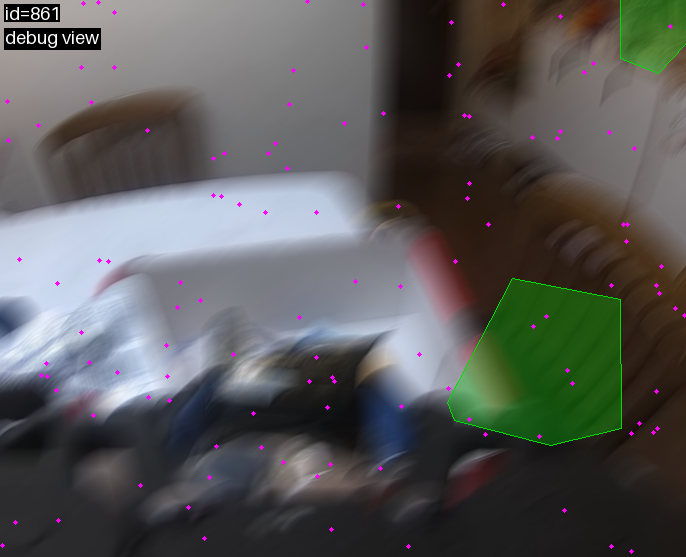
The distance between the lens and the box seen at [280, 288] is 14.6 inches.
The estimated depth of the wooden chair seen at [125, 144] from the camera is 43.5 inches.
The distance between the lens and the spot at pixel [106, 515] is 1.7 inches.
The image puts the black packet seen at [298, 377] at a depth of 5.4 inches.
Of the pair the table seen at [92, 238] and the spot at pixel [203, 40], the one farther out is the spot at pixel [203, 40].
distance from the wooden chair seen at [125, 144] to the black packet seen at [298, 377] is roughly 49.3 inches
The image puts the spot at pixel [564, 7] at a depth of 70.6 inches.
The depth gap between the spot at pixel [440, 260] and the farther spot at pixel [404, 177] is 21.8 inches.
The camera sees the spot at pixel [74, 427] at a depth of 2.7 inches.
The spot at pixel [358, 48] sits 44.5 inches from the camera.
